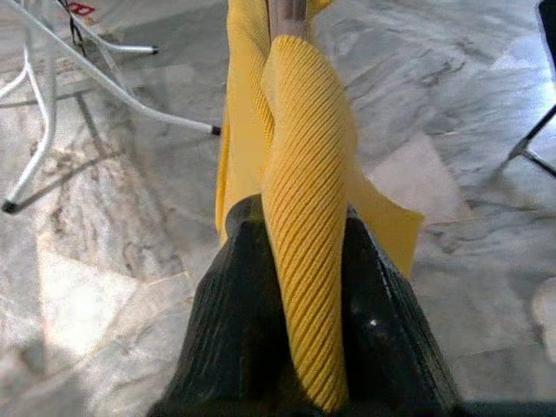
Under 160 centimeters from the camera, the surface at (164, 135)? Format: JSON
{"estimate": true}

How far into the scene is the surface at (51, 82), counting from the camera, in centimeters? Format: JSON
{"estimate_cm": 84.3}

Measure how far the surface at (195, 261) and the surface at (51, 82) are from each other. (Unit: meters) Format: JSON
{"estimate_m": 0.549}

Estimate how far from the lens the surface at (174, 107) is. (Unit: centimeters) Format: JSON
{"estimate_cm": 117.0}

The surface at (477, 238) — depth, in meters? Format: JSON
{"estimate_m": 0.893}

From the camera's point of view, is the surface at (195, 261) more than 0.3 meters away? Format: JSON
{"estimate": true}

